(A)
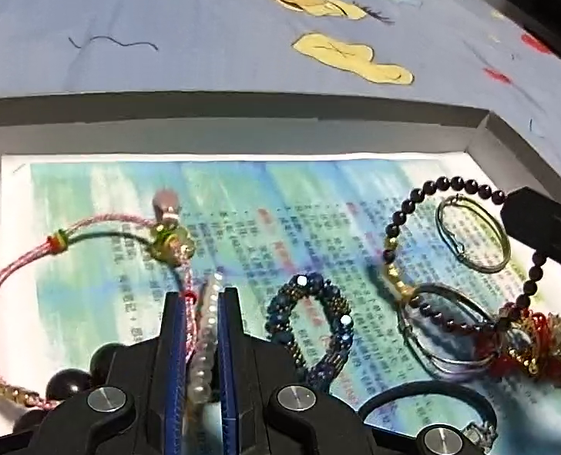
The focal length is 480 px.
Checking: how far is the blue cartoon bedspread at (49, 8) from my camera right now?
27.7 cm.

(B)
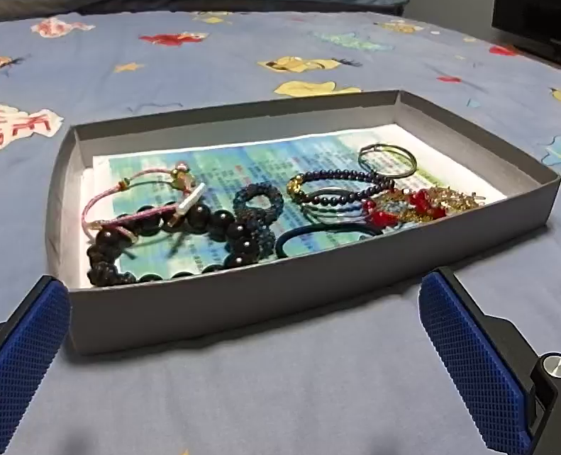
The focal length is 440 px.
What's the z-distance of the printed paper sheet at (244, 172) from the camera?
30.7 cm.

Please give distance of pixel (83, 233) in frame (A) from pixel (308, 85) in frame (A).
18.7 cm.

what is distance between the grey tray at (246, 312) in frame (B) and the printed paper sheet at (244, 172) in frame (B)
14.8 cm.

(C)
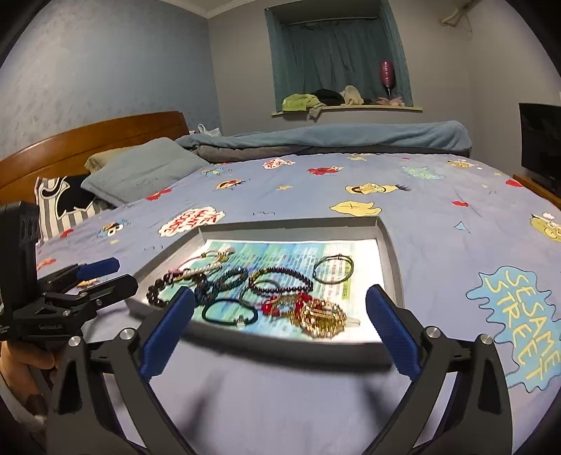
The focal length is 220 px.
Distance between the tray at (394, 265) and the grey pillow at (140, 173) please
108.0 cm.

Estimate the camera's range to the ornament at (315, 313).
17.4 cm.

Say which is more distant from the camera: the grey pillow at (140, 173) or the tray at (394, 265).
The grey pillow.

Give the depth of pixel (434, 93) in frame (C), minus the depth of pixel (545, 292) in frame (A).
119.2 cm.

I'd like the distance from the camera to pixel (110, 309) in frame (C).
21.9 cm.

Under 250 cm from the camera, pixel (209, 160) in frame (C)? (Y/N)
Y.

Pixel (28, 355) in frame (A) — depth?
12.1 cm.

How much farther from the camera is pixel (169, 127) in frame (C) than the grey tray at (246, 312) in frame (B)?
131.2 cm.

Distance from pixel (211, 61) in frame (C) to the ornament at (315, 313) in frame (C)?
287.7 cm.

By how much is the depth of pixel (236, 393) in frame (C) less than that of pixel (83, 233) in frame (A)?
3.9 cm.

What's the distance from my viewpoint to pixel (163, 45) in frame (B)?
67.9 cm.

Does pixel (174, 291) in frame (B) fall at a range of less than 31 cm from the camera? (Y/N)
Y.

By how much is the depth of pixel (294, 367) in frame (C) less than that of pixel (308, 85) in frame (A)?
16.0 cm.

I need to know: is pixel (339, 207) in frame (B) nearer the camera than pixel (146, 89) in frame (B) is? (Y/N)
Y.

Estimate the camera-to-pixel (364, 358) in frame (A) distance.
16.1 cm.

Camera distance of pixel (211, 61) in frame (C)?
193.2 cm.

